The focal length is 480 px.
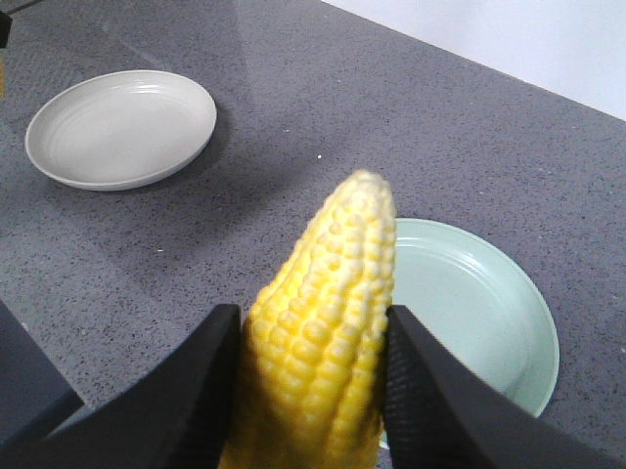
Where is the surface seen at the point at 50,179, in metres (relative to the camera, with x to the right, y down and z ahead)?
(-0.268, -0.039, 0.501)

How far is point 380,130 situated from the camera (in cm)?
54.8

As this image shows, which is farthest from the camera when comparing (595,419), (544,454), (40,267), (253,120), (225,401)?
(253,120)

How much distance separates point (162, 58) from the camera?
26.23 inches

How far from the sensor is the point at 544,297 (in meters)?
0.398

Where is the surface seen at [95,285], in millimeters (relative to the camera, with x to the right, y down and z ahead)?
(-182, 57, 411)

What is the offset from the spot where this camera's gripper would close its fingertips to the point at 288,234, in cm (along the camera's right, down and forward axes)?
(-2.2, -1.4, 32.4)

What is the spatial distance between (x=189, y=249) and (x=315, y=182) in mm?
143

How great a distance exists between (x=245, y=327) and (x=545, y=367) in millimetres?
299

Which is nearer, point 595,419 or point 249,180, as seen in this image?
point 595,419

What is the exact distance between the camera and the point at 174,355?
0.090 meters

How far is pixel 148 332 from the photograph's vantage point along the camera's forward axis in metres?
0.380

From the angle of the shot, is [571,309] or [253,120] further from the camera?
[253,120]

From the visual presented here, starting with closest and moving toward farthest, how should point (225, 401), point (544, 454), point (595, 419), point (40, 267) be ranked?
1. point (544, 454)
2. point (225, 401)
3. point (595, 419)
4. point (40, 267)

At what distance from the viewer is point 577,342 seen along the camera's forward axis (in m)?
0.371

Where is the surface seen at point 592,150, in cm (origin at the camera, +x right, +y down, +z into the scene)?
(29.6, -7.1, 51.9)

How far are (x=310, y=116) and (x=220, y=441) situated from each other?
1.632 ft

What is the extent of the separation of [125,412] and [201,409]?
13 millimetres

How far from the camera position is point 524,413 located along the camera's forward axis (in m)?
0.074

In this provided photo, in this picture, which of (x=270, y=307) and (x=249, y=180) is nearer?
(x=270, y=307)

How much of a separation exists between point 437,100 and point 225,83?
264 millimetres

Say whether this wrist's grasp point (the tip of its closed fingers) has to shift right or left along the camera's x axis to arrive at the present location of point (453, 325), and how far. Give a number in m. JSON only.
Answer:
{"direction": "right", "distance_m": 0.108}

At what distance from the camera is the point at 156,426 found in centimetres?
6.8

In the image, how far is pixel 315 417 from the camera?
9.8 centimetres

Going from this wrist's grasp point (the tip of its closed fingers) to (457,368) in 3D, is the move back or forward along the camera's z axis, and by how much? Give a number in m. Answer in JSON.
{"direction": "back", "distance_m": 0.032}

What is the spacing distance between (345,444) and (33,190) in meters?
0.488

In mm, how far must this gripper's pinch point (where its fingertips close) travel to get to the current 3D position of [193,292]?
302
